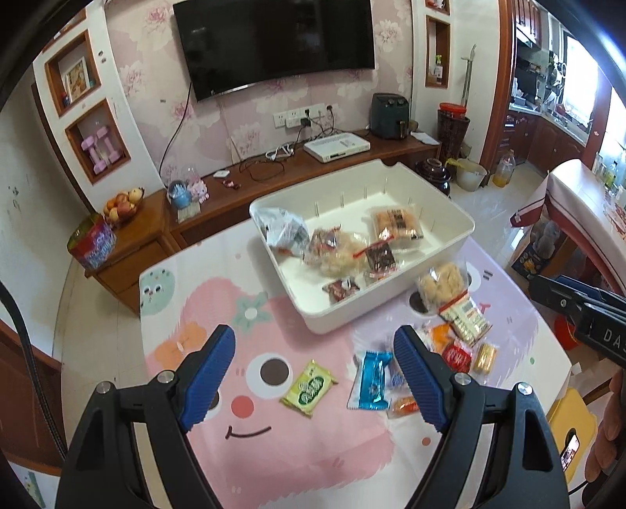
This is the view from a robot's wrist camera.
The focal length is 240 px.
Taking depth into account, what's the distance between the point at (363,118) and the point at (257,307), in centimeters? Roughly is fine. Estimated: 156 centimeters.
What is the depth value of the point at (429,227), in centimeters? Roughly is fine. Looks like 42 centimeters.
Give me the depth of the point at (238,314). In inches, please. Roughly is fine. It's about 14 inches away.
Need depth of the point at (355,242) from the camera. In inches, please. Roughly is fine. I'd say 15 inches.
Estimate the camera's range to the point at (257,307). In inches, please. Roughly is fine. I'd say 15 inches.
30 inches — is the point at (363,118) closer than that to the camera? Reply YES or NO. NO
